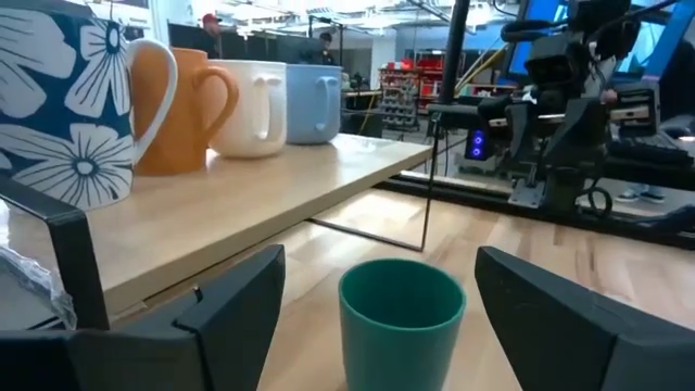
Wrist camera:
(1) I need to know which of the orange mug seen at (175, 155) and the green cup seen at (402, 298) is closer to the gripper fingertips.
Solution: The green cup
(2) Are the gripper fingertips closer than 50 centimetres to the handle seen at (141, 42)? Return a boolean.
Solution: True
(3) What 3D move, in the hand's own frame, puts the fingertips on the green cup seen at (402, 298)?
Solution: Right by 2.8 centimetres, down by 10.2 centimetres and forward by 12.3 centimetres
